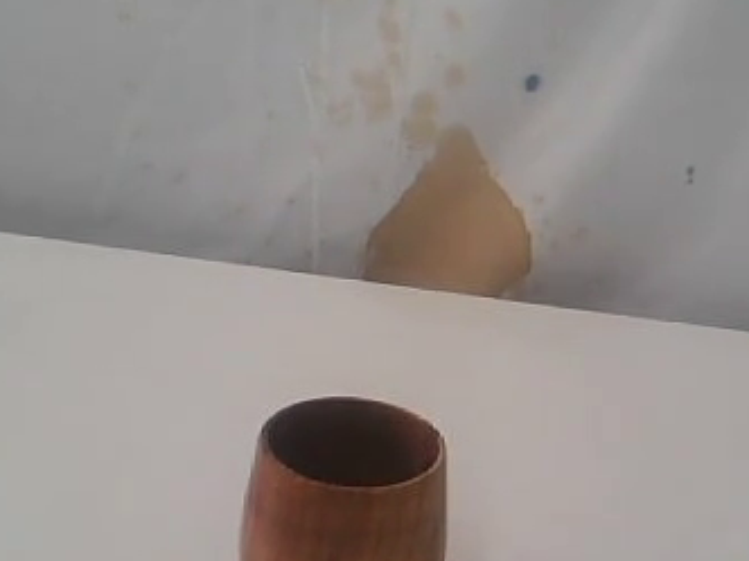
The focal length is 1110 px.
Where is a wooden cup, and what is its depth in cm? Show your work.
Location: (341, 541)
Opposite edges: (244, 526), (445, 526)
Apparent span = 445 - 244 = 201 px
Actual span: about 6.6 cm
Depth = focal length * actual span / apparent span = 1110 * 6.6 / 201 = 36.4 cm
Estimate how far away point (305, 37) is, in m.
0.67
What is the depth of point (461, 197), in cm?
71.1
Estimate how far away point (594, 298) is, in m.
0.74
